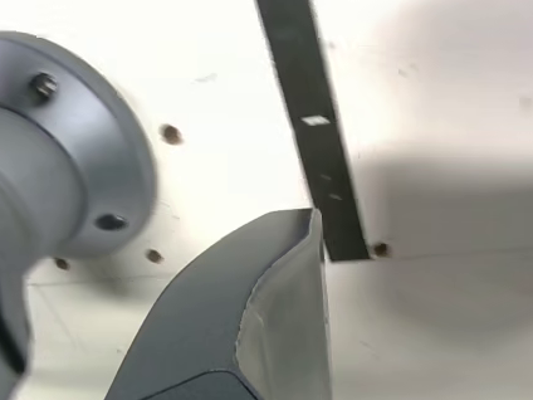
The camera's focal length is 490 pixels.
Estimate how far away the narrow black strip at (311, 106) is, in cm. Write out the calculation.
Physical size ~ 1.8 cm
Edge pixels: (288, 113), (333, 100)
Apparent size = sqrt((333 - 288)**2 + (113 - 100)**2) = 47 px
Depth = focal length * physical size / apparent size = 490 * 1.8 / 47 = 18.8 cm
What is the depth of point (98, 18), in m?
0.184
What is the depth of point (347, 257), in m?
0.228
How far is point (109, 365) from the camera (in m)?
0.314
